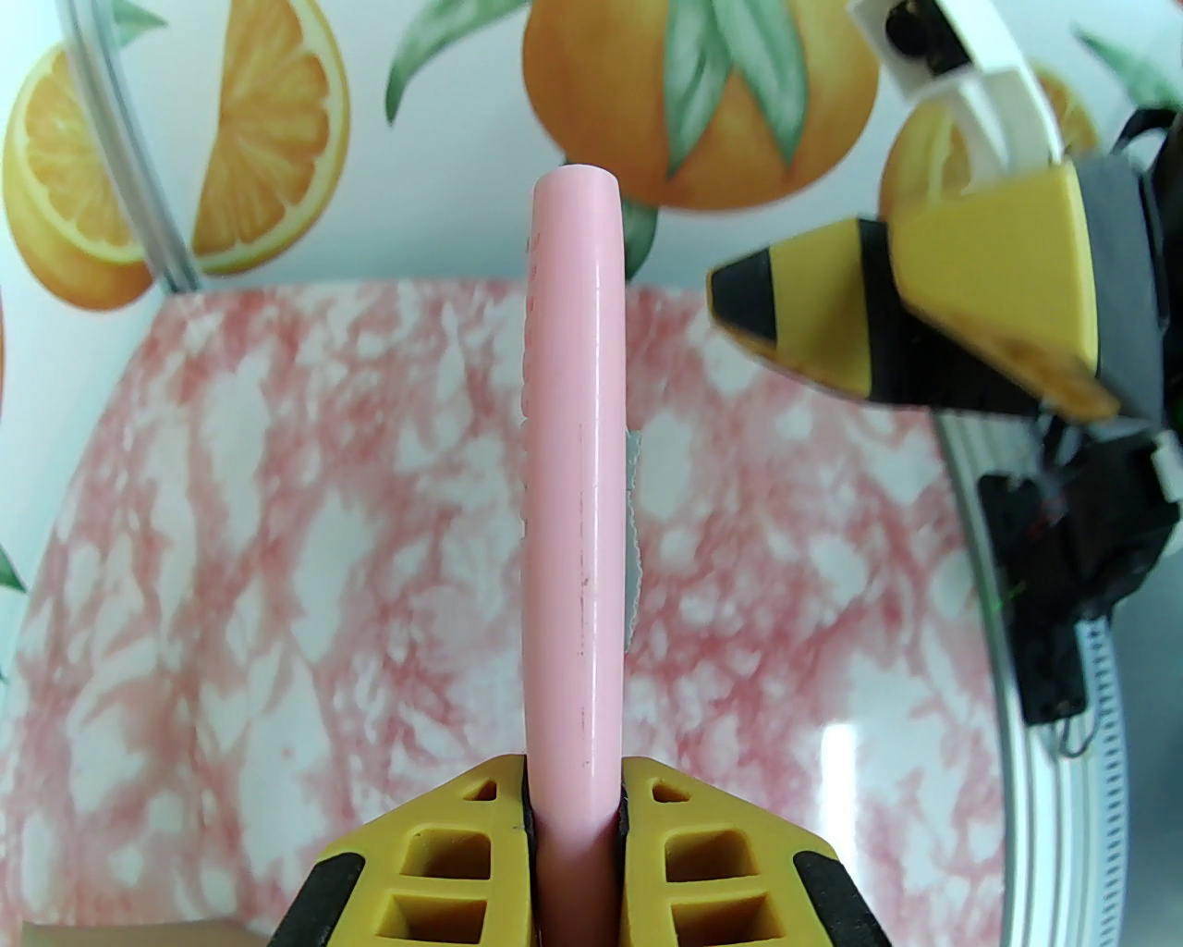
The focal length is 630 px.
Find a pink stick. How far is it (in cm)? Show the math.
Position in the image: (573, 396)
Endpoints: (524, 556), (623, 556)
Size in the image = 623 - 524 = 99 px
Physical size ≈ 1.2 cm
Depth = focal length * physical size / size in the image = 630 * 1.2 / 99 = 7.6 cm
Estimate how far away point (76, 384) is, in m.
0.404
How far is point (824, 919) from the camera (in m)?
0.047
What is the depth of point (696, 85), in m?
0.385
